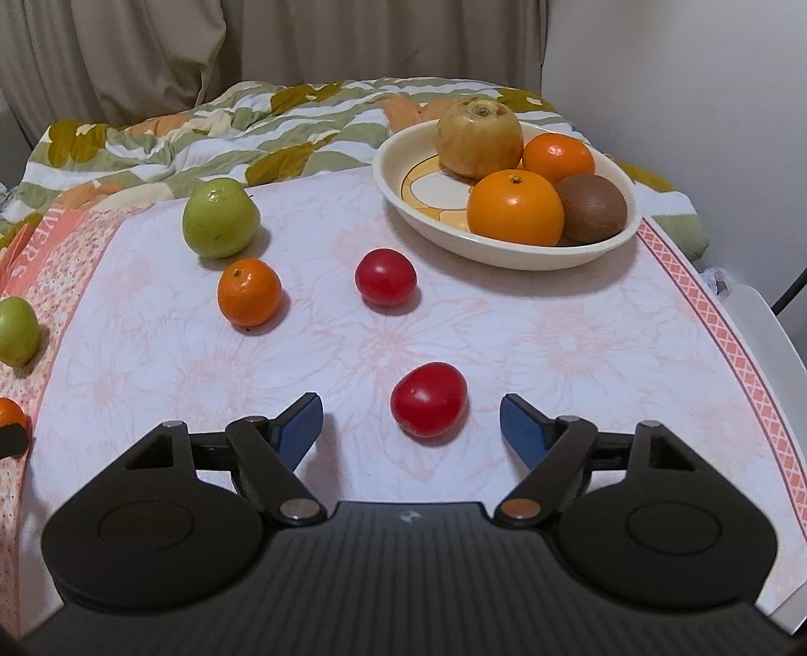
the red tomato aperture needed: 3.3 centimeters
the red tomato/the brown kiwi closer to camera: The red tomato
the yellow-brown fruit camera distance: 25.3 centimeters
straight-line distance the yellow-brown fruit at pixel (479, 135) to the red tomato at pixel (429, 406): 20.1 centimeters
